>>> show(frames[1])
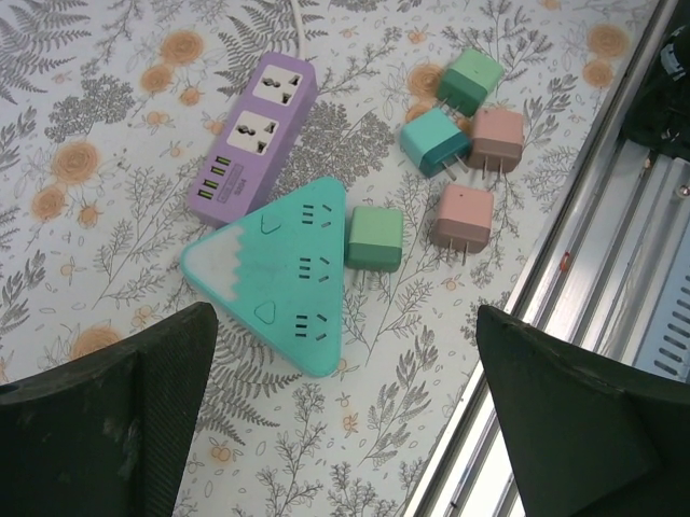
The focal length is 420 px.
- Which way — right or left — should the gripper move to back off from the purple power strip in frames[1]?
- right
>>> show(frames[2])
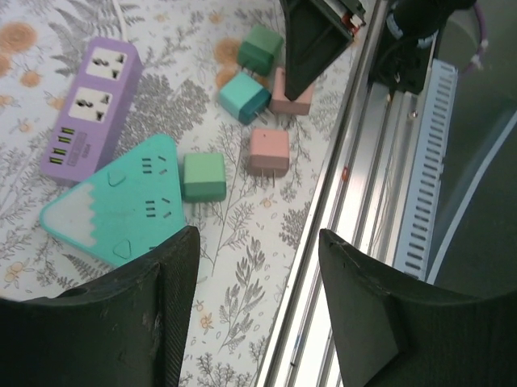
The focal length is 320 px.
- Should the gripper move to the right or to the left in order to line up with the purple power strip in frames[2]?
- left
